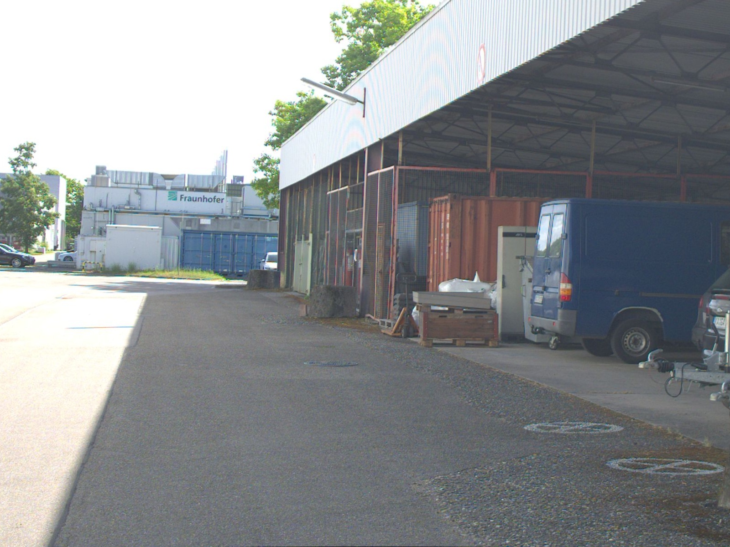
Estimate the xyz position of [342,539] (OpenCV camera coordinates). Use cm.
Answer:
(-12, 141, 833)

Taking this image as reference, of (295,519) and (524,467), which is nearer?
(295,519)

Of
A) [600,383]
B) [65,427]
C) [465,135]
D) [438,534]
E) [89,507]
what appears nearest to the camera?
[438,534]

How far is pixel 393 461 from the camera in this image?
1145 centimetres

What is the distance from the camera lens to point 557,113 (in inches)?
1554

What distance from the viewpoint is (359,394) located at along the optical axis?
54.7 feet

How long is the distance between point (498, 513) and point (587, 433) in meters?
4.24

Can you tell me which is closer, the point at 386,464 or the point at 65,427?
the point at 386,464

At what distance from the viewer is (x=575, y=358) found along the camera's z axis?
899 inches

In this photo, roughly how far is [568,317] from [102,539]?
47.2 feet

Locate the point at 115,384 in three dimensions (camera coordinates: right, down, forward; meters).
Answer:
(-2.74, 1.21, 17.18)

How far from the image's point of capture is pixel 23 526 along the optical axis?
8520 mm

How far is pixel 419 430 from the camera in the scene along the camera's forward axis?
1345cm

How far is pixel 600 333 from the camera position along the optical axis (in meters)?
21.7

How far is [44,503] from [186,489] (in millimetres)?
1012

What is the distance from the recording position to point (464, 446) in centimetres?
1230

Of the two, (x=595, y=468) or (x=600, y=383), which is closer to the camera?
(x=595, y=468)

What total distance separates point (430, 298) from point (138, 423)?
1672cm

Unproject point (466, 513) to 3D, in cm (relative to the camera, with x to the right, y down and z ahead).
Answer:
(60, 141, 924)

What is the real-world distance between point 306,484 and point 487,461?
181 cm

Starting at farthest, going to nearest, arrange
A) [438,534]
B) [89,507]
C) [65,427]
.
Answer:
[65,427]
[89,507]
[438,534]

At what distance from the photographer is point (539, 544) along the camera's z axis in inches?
326

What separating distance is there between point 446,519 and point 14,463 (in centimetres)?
350
